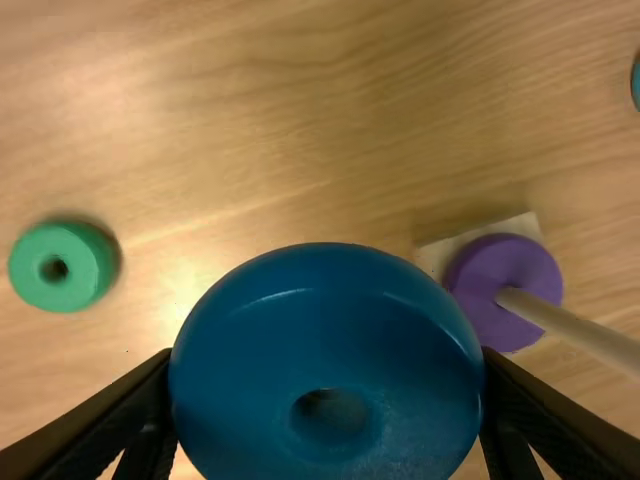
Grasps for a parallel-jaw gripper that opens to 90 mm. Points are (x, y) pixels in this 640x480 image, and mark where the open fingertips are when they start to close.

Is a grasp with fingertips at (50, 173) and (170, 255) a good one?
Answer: No

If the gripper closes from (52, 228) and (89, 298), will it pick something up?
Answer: No

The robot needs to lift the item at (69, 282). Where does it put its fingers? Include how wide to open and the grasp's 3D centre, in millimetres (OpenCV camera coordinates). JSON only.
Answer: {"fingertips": [[42, 207], [98, 318]], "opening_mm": 77, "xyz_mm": [-159, 17, 244]}

